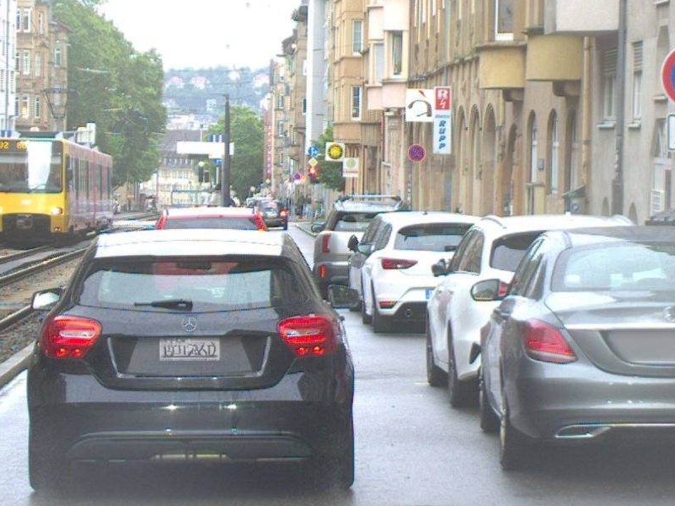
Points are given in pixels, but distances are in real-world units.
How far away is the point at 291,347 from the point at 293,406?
1.01 ft

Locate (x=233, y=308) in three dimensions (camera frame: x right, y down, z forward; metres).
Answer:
(-0.53, 0.29, 14.87)

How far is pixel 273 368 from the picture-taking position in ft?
48.9

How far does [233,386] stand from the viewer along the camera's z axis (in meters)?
14.9

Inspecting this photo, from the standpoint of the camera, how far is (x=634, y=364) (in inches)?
629

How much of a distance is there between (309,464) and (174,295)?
110cm

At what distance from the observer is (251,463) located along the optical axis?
1480 centimetres

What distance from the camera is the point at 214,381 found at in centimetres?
1483

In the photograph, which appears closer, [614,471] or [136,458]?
[136,458]

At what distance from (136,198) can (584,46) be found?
1532 inches

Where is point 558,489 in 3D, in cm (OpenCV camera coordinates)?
(121, 129, 1591)

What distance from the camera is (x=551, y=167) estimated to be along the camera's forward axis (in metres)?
62.8

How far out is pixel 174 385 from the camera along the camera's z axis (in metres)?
14.9

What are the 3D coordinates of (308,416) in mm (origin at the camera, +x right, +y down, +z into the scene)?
(-147, 836, 14894)

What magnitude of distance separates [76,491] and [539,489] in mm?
2597

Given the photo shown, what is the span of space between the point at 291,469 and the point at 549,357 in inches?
143

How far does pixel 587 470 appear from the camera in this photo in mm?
16029

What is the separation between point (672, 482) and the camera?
1632 cm

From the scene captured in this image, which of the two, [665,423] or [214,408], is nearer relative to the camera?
[214,408]

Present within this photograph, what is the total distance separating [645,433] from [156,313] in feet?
9.57
